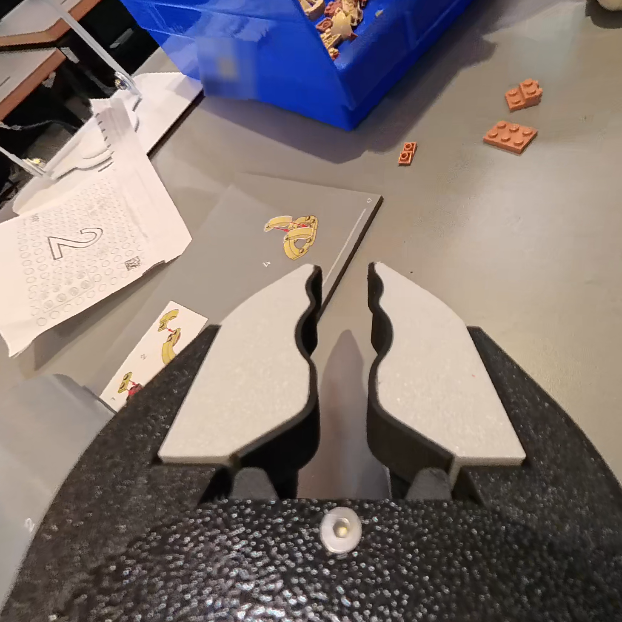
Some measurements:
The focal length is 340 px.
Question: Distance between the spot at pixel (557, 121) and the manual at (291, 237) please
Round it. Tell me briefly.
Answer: Estimated: 7 inches.

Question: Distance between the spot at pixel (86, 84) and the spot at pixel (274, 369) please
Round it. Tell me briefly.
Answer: Estimated: 81 inches.

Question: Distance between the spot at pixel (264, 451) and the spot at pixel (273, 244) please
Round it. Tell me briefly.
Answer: Estimated: 7 inches.

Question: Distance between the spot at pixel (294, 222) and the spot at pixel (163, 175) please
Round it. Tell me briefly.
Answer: Estimated: 7 inches.

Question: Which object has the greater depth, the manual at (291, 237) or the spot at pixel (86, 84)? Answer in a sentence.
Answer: The spot at pixel (86, 84) is the more distant one.

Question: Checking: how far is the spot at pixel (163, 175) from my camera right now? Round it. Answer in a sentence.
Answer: Its depth is about 13 inches.

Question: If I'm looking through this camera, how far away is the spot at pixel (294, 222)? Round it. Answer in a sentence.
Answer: That's 9 inches.

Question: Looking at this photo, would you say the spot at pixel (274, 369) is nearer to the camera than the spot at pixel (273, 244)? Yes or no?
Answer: yes

